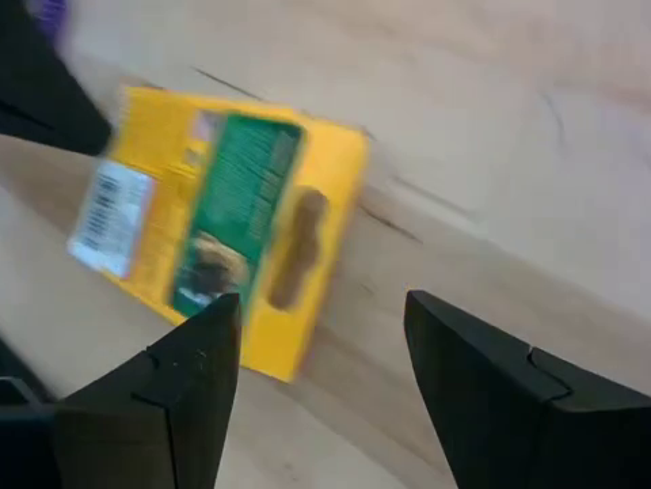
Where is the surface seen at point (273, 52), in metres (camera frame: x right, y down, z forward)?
(-0.019, -0.068, 0.154)

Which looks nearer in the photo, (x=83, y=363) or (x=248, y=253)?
(x=248, y=253)

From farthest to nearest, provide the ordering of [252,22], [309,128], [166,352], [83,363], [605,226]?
[83,363]
[252,22]
[309,128]
[605,226]
[166,352]

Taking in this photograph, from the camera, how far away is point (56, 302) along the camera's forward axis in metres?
0.19

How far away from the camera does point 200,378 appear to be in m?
0.07

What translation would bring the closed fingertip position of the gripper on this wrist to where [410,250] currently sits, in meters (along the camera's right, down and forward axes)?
(0.023, -0.016, 0.022)

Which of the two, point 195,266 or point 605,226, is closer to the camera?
point 605,226

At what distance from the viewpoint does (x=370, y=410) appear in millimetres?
134

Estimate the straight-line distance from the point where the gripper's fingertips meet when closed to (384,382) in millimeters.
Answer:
36

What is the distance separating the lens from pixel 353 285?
13.8 cm

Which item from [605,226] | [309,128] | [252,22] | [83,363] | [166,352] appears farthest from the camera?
[83,363]

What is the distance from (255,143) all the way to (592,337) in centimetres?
10.8

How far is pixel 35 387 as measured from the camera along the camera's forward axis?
7.32 inches

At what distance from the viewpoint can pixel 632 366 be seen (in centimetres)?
11.0

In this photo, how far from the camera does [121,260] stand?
0.16 meters

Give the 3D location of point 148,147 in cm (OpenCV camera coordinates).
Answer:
(-6.7, -3.7, 16.1)

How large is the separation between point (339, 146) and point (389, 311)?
0.170ft

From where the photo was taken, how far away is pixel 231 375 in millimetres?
93

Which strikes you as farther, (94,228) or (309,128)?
(94,228)

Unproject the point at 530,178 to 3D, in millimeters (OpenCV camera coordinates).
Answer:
(54, -17, 121)

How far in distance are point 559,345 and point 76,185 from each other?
19.6cm

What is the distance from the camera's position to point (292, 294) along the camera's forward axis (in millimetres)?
139

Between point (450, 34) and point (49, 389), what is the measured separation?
21.3 centimetres

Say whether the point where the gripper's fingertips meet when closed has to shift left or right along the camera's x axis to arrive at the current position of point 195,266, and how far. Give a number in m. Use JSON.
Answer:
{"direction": "left", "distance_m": 0.046}

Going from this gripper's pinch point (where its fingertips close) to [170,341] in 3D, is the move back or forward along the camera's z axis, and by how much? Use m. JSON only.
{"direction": "back", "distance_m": 0.034}

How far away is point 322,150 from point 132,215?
0.260 ft

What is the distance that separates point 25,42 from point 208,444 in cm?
15.4
